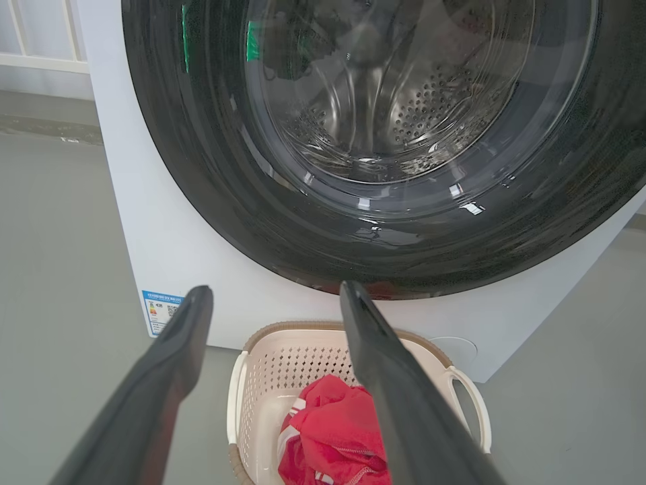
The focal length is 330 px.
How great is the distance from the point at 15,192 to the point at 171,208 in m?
0.658

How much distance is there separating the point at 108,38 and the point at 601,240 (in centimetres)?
51.9

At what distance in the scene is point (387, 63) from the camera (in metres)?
0.284

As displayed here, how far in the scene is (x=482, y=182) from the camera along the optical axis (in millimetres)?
346

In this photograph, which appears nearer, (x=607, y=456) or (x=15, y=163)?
(x=607, y=456)

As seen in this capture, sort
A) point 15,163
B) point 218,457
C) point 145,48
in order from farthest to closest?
point 15,163
point 218,457
point 145,48

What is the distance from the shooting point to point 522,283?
0.418 m

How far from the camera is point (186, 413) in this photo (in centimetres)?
43.2

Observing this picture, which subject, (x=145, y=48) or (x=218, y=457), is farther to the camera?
(x=218, y=457)

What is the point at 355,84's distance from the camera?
294 millimetres

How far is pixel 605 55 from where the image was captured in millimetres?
255

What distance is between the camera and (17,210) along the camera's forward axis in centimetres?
63.6

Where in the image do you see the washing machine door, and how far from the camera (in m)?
(367, 223), 0.355 m

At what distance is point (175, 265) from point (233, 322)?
121 millimetres

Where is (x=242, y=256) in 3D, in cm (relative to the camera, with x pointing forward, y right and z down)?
(37.9, -9.5, 1.7)

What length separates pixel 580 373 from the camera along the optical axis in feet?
2.018

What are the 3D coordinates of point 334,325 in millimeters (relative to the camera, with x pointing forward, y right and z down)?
(444, 14, 111)

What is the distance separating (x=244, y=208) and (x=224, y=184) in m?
0.030
